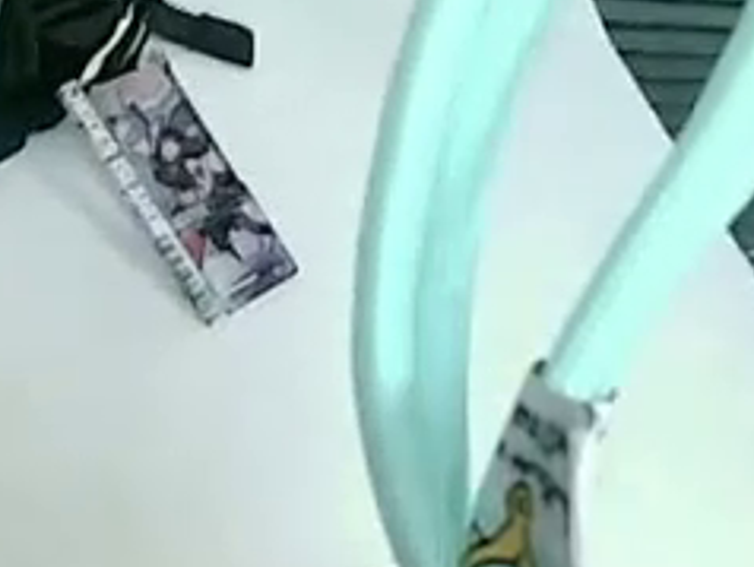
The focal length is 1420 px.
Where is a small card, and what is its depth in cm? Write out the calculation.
Position in the image: (185, 194)
Opposite edges: (112, 79), (254, 300)
Apparent size = sqrt((254 - 112)^2 + (300 - 79)^2) = 263 px
Actual size ≈ 9.6 cm
Depth = focal length * actual size / apparent size = 1420 * 9.6 / 263 = 51.8 cm
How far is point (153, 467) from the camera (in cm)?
47.1
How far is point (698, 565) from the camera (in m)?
0.532
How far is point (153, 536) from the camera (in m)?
0.456
